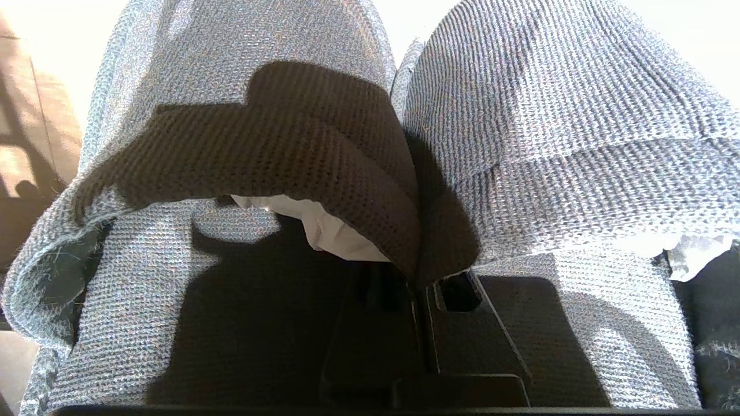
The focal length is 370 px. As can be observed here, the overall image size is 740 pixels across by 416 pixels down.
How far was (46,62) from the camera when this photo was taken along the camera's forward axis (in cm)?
41.8

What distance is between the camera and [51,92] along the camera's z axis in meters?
0.430

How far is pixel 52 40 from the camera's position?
41.0cm

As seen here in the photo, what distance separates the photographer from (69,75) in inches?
16.66

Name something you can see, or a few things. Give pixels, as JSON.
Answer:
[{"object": "small white tag", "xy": [311, 226]}]

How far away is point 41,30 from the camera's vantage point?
40.6 cm
